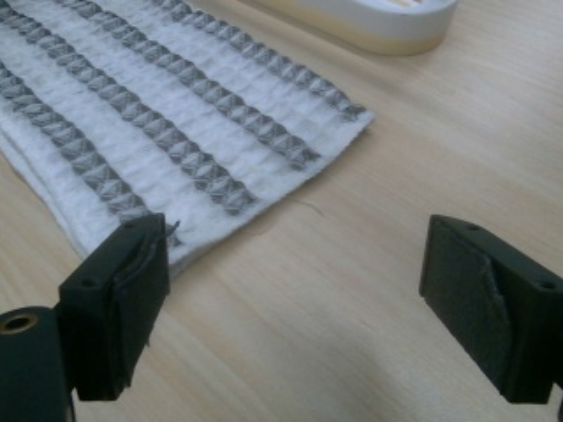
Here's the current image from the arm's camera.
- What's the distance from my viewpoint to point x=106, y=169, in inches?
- Looks like 6.5 in.
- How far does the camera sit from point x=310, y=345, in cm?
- Its depth is about 13.2 cm.
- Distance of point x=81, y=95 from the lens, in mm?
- Roughly 198 mm from the viewpoint.
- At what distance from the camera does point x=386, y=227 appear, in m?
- I'd estimate 0.159 m.
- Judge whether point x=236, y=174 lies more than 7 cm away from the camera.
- Yes.
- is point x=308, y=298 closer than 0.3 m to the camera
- Yes.
